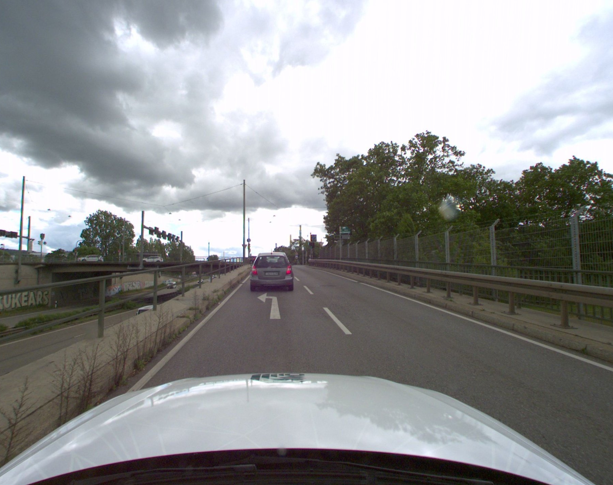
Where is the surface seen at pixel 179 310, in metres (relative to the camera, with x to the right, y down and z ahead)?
(-3.15, 1.65, 7.81)

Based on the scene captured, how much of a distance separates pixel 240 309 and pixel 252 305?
27.4 inches

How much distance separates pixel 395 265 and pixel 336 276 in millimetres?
5660

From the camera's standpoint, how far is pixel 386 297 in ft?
36.8

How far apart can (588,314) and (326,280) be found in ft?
40.2

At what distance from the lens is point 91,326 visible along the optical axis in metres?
27.6

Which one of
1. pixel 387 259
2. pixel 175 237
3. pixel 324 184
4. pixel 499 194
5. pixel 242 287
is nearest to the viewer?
pixel 242 287

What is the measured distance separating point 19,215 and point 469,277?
53576 millimetres

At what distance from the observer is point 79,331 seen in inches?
993

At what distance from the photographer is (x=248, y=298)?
1079cm

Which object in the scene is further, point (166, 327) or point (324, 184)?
point (324, 184)

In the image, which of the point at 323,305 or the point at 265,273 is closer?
the point at 323,305

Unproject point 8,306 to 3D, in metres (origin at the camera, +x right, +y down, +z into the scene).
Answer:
(-38.91, 8.28, 39.01)

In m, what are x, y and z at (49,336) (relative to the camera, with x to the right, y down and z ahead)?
(-19.89, 7.14, 23.38)

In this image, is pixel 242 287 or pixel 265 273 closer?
pixel 265 273

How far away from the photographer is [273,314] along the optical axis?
26.4ft

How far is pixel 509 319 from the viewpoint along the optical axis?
7085mm

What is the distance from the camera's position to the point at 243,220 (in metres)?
45.2

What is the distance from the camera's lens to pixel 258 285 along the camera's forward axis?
492 inches

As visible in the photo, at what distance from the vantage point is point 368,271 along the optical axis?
819 inches

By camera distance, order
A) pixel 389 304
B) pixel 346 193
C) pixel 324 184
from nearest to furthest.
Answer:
1. pixel 389 304
2. pixel 346 193
3. pixel 324 184

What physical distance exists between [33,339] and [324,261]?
24.7 meters

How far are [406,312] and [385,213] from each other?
741 inches
